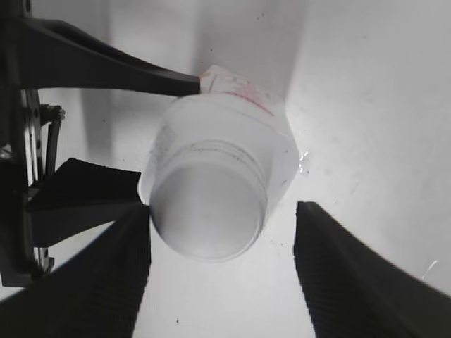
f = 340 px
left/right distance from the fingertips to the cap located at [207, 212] Something like 5 millimetres to the left.
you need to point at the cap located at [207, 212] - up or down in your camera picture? Up, in the camera frame.
